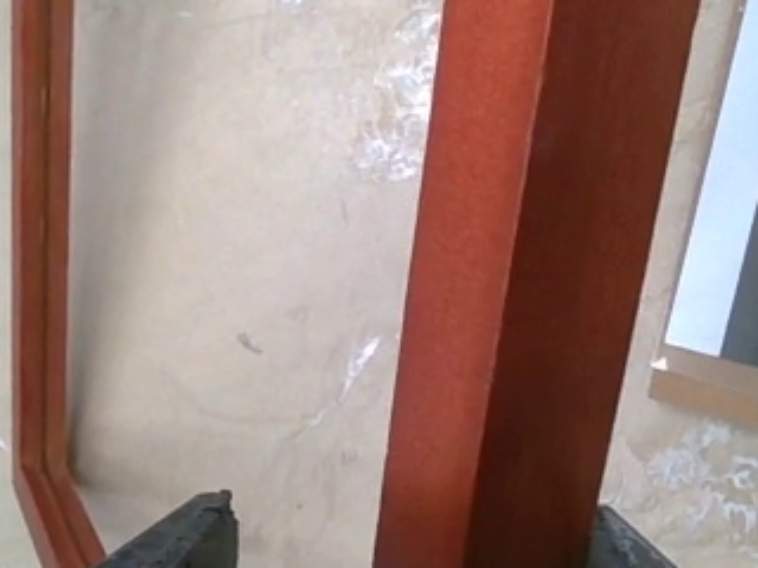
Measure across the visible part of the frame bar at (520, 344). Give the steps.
Physical span ~ 2.7 cm
Endpoints: (402, 326), (625, 361)
Span in the image = sqrt((625 - 402)**2 + (361 - 326)**2) = 226 px
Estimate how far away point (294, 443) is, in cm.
38.4
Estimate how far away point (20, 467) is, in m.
0.429
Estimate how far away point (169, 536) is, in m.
0.125
